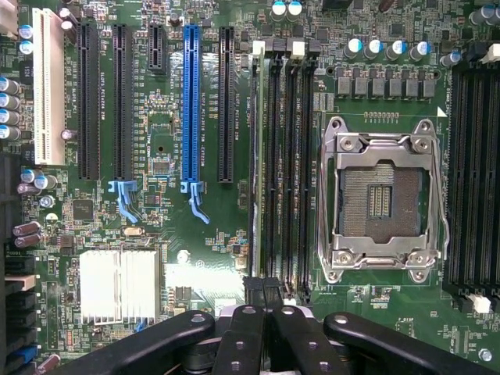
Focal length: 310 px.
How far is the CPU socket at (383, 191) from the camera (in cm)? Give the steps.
Real size ≈ 8.3 cm
Endpoints: (383, 133), (383, 269)
Size in pixels = 269 - 133 = 136 px
Depth = focal length × real size / size in pixels = 310 × 8.3 / 136 = 18.9 cm
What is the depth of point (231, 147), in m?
0.186
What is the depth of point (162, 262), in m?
0.191
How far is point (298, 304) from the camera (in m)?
0.183
